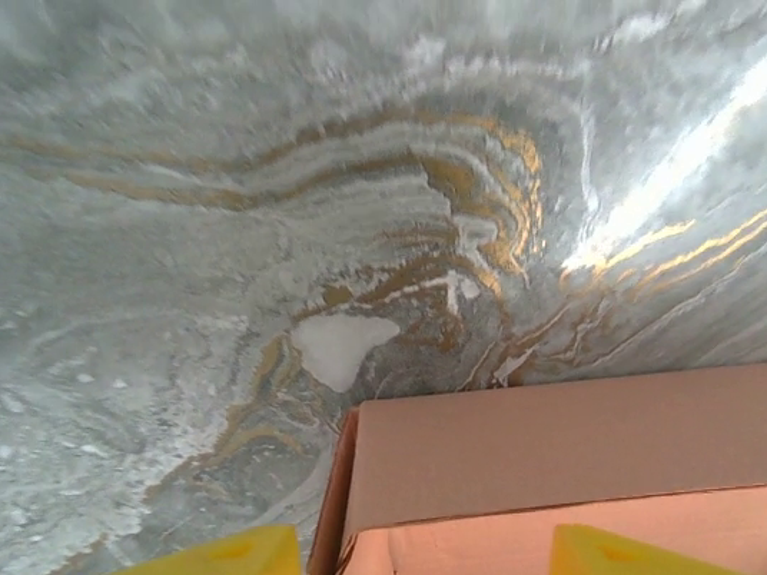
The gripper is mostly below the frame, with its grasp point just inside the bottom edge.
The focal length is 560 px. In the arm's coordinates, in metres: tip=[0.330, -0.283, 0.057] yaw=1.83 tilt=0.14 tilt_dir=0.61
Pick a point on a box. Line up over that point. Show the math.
Box: pixel (726, 465)
Going straight down, the gripper lands at: (417, 430)
Gap right in the picture ≈ 0.052 m
Gap up in the picture ≈ 0.011 m (as if seen from straight overhead; perspective puts the point's pixel below the landing spot)
Picture right, in the arm's axes = (cos(yaw), sin(yaw)) = (cos(1.83), sin(1.83)) = (-0.256, 0.967)
Picture up, in the arm's axes = (-sin(yaw), cos(yaw)) = (-0.967, -0.256)
Move = gap right × picture right + gap up × picture up = 0.052 × (-0.256, 0.967) + 0.011 × (-0.967, -0.256) = (-0.024, 0.047) m
Target = tip + move = (0.330, -0.283) + (-0.024, 0.047) = (0.306, -0.236) m
Distance to move = √((-0.024)² + 0.047²) = 0.053 m
Lined up to begin with (within 0.02 m)? 0.053 ≥ 0.02, so no
